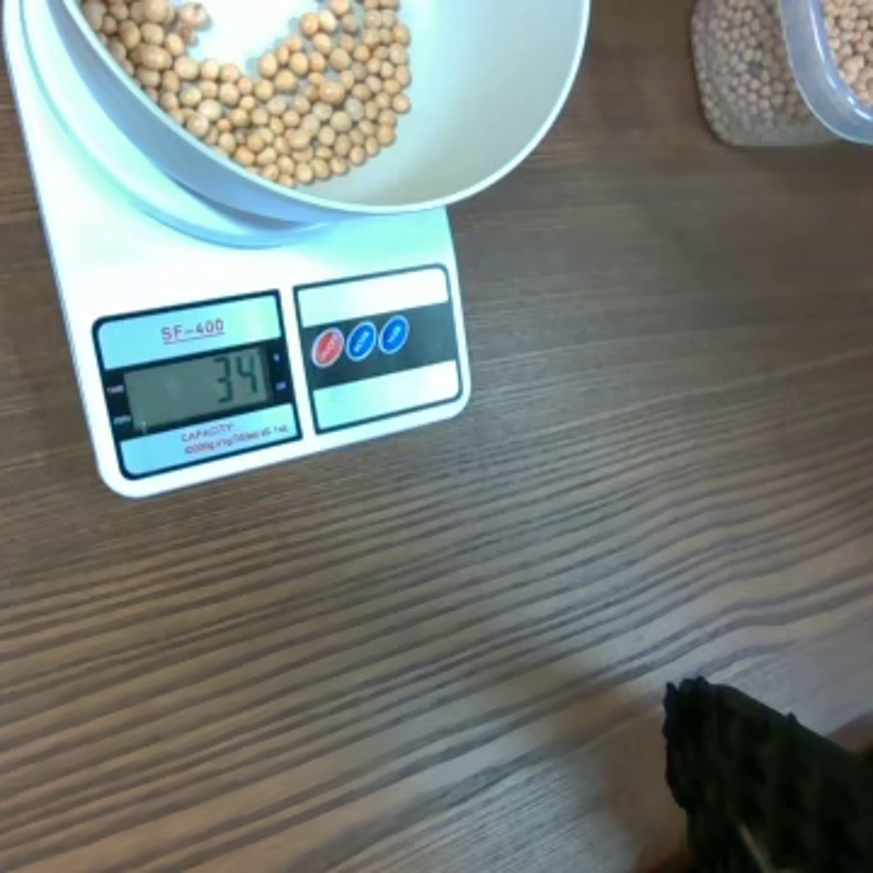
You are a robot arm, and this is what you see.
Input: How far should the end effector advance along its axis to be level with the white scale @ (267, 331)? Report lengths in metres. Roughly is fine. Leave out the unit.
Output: 0.20
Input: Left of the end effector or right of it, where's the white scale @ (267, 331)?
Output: left
